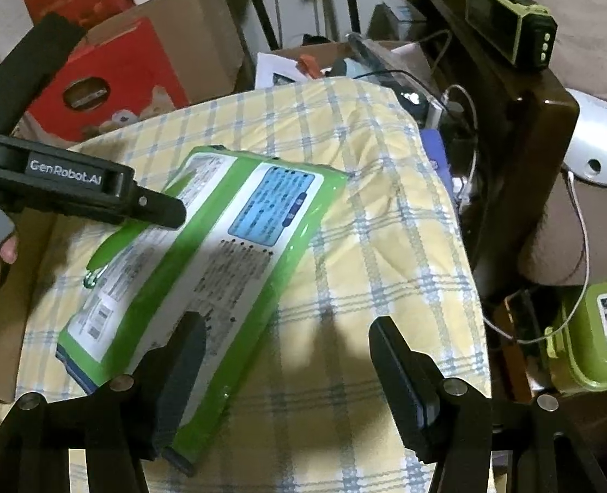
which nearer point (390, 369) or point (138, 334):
Point (390, 369).
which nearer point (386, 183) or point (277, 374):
Point (277, 374).
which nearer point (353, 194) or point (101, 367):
Point (101, 367).
